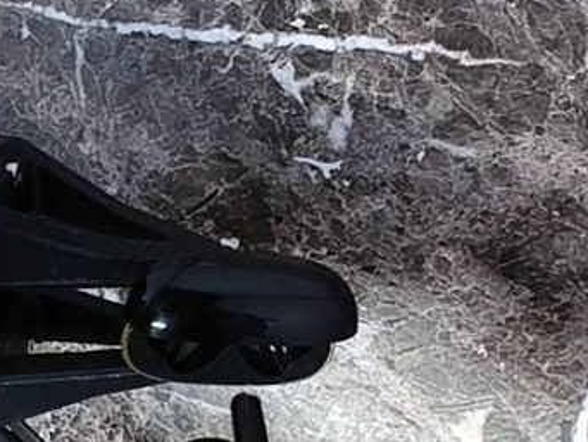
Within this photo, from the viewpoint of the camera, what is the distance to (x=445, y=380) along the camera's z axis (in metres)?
0.196

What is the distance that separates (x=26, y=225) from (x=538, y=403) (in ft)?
0.549

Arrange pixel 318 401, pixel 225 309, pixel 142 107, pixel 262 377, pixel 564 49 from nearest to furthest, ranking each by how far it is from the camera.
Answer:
pixel 225 309, pixel 262 377, pixel 564 49, pixel 318 401, pixel 142 107

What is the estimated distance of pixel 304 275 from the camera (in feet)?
0.418

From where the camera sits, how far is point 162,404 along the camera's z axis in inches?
9.24

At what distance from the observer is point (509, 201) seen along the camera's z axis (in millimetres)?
191

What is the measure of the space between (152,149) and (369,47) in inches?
3.91

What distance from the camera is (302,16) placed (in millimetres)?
220

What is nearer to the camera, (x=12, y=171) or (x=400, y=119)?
(x=12, y=171)

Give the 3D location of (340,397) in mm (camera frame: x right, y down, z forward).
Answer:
(18, 64, 209)

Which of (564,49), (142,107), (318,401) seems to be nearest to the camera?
(564,49)

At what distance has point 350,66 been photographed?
21.3 centimetres

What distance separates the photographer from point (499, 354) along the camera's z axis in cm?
19.0

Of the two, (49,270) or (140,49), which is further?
(140,49)

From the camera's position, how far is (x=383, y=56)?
20.8 centimetres

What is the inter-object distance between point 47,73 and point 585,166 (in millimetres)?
241

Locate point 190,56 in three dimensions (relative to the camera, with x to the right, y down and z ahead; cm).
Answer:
(-4.3, -6.9, 23.7)

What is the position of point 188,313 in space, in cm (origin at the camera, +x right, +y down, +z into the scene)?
(-2.2, 2.0, 12.3)

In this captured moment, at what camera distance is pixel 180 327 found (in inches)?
4.86

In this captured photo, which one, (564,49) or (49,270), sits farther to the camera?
(564,49)

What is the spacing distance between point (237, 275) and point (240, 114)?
117mm

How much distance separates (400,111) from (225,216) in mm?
78

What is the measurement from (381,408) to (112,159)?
0.152 m
